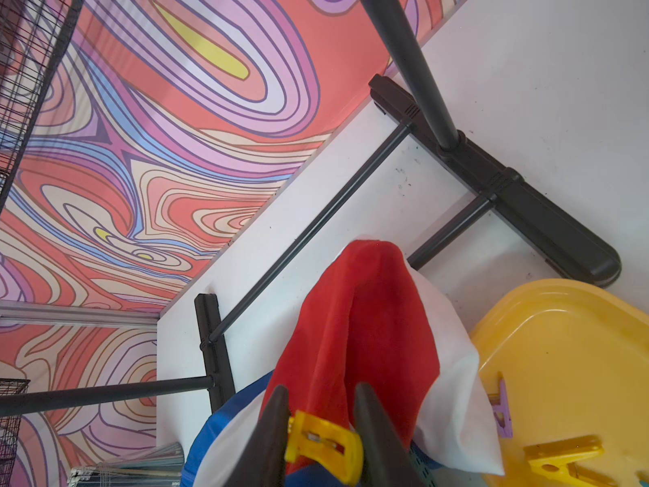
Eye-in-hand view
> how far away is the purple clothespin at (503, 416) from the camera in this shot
26.7 centimeters
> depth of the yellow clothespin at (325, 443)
7.9 centimeters
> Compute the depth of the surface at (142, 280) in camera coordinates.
73.1 centimeters
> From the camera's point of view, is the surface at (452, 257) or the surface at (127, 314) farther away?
the surface at (127, 314)
